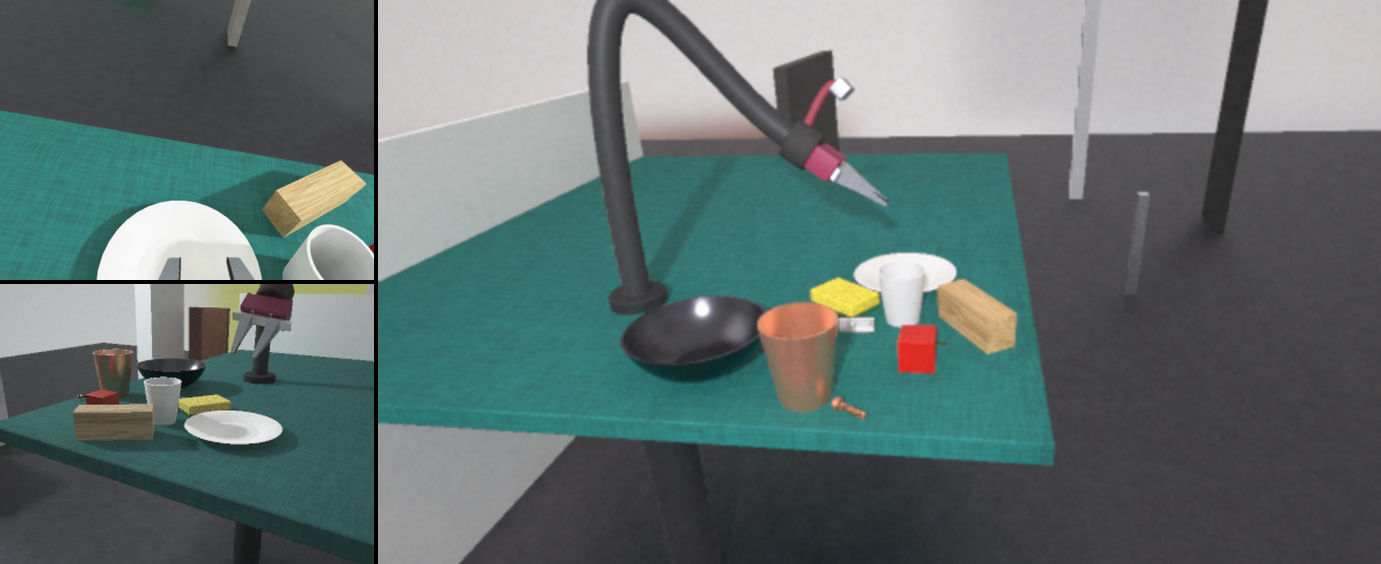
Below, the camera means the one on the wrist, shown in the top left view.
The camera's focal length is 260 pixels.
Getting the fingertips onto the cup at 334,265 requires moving 14.9cm right, 8.1cm down and 10.1cm forward.
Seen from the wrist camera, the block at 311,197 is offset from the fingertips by 14.2cm right.
